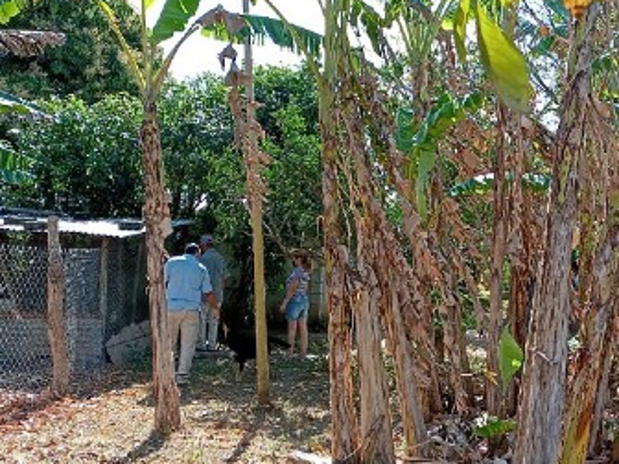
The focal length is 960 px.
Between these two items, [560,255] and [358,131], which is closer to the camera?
[560,255]

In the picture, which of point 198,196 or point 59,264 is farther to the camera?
point 198,196

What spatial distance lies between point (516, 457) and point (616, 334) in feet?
3.21

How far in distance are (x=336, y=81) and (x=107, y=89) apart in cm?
1488

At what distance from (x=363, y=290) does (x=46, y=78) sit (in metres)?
14.8

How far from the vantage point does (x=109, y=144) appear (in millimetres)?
14369

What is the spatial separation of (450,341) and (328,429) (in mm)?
2146

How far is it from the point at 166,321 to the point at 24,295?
4.72 meters

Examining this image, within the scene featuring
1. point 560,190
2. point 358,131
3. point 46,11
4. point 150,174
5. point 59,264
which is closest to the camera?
point 560,190

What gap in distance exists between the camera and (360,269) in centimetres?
552

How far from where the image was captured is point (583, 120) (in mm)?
4076

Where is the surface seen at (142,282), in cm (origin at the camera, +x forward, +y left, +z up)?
(1397, 240, -73)

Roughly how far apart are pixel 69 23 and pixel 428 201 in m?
13.7

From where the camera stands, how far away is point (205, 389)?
10.2m

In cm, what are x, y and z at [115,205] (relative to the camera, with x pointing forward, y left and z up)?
(1513, 301, 41)

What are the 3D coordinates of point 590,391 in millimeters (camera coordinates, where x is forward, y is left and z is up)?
(3908, -1162, -658)

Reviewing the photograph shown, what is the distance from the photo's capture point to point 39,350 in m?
11.7

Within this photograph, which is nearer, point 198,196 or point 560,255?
point 560,255

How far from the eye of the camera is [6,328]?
38.8 feet

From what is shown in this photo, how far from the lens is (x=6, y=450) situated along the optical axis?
22.6 ft

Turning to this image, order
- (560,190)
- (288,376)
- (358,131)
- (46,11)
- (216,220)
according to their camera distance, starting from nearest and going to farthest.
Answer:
(560,190) < (358,131) < (288,376) < (216,220) < (46,11)

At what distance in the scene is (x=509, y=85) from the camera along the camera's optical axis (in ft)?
6.86

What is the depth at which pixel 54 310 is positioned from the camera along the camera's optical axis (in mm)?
8875
